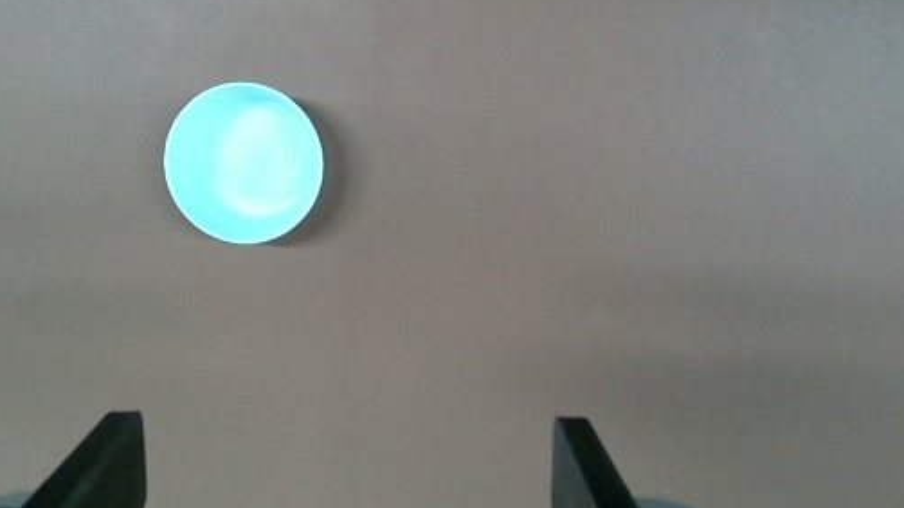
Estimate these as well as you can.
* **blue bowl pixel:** (244, 161)
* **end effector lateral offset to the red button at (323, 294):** No red button in this image.
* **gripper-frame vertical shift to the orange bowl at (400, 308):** No orange bowl visible.
